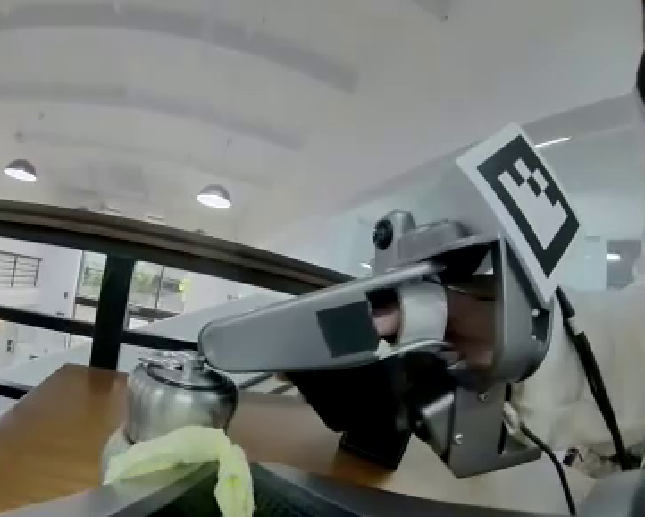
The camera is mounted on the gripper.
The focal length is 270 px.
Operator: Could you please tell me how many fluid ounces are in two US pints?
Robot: Two US pints contain 32 US fluid ounces.
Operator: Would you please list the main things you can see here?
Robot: I can see a grey gripper device, a black-and-white marker, a metal pot-like object, a pale yellow-green cloth-like item, a wooden surface, dark railings, black cables and ceiling lamps.
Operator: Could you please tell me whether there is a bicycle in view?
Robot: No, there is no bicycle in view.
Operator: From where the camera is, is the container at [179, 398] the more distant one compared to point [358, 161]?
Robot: no
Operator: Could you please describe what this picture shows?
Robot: A grey mechanical gripper device with a black-and-white square marker is held over a wooden surface near a shiny metal pot-like object and a pale yellow-green piece of material, in a bright white indoor space.
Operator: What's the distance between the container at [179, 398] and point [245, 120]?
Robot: The container at [179, 398] and point [245, 120] sit about 4.50 metres from each other.
